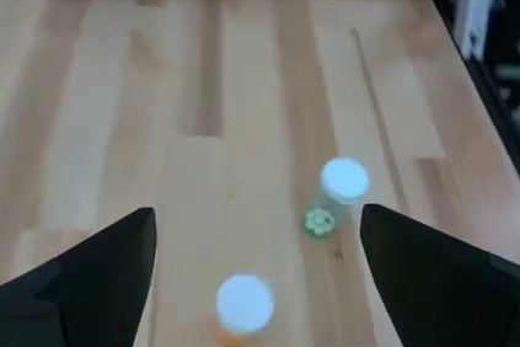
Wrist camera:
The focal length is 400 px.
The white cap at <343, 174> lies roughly 5 inches from the fingertips.
